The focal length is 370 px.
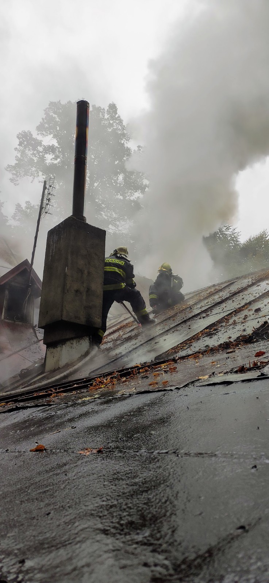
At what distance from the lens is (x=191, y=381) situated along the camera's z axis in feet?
7.79

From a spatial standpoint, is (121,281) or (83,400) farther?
(121,281)

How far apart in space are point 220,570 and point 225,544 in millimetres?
60

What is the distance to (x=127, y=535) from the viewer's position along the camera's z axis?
78 cm

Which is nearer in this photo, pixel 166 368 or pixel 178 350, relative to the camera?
pixel 166 368

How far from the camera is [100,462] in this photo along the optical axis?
1271mm

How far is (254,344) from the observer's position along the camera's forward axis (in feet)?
11.5

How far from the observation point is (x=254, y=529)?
695 millimetres

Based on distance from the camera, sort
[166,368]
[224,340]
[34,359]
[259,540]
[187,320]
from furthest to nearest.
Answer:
[34,359], [187,320], [224,340], [166,368], [259,540]

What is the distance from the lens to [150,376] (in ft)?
10.4

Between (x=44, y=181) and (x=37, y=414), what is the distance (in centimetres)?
1168

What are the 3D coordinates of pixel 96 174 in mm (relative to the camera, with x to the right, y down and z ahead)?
(-2793, -8608, 27266)

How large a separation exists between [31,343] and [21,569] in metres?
9.81

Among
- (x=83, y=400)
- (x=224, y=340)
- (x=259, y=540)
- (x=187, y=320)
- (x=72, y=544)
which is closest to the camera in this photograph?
(x=259, y=540)

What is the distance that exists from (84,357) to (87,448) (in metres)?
4.11

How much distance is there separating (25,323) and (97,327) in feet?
18.7

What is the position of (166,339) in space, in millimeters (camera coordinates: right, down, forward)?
(467, 706, 5449)

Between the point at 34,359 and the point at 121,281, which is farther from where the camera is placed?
the point at 34,359

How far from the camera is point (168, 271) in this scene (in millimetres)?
10312

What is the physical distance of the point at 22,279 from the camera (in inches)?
450

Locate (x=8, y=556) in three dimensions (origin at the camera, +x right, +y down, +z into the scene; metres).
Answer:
(-0.28, 0.59, 0.83)

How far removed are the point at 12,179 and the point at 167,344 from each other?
26181 millimetres

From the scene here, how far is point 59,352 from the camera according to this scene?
550 cm
